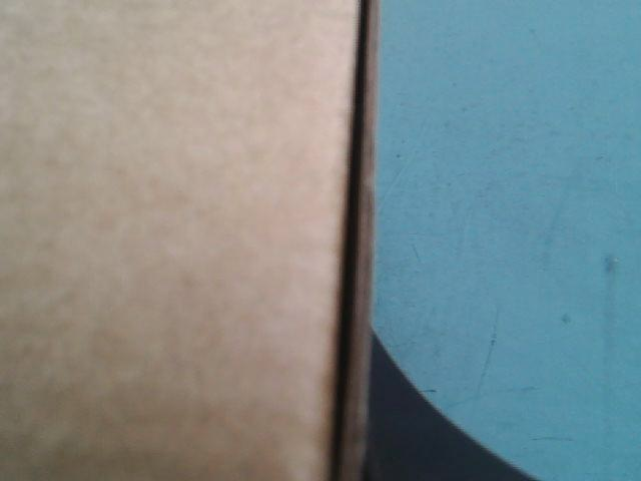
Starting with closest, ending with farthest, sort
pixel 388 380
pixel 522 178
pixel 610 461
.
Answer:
1. pixel 388 380
2. pixel 610 461
3. pixel 522 178

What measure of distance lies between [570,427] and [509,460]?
1.27 inches

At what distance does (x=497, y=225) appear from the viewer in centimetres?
25.8

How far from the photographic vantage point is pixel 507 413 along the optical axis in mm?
227

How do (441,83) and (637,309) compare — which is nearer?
(637,309)

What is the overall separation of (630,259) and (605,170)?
0.161ft

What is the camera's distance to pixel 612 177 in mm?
267

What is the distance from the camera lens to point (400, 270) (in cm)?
25.0

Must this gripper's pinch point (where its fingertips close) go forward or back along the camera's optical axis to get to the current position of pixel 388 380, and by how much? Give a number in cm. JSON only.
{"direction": "back", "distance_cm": 3.3}

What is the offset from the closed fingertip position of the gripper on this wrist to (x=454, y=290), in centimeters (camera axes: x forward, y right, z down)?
(12.4, 6.6, 0.4)

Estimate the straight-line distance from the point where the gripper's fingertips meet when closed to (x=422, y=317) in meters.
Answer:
0.13

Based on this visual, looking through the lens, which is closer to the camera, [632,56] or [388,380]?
[388,380]

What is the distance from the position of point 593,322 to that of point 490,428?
0.238 feet

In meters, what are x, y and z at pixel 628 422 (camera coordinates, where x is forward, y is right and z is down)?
(0.226, 0.140, 0.093)

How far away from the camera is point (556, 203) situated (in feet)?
0.86

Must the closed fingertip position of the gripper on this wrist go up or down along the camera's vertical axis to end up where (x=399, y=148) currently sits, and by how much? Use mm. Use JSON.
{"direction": "up", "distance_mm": 70}

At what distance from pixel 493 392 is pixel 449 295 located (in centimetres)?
4.8

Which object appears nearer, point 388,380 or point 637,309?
point 388,380

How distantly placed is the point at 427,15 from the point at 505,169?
11.1 cm

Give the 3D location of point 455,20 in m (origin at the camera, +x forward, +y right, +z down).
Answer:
(0.305, 0.083, -0.120)

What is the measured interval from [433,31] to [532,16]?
0.06 meters

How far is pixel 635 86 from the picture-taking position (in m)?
0.29

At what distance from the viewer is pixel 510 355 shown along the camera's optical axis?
0.24 metres

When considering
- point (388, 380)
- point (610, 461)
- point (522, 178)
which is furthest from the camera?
point (522, 178)

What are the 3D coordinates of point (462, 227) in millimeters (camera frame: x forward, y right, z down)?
(258, 74, 5)

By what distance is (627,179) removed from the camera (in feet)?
0.87

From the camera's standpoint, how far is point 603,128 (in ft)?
0.91
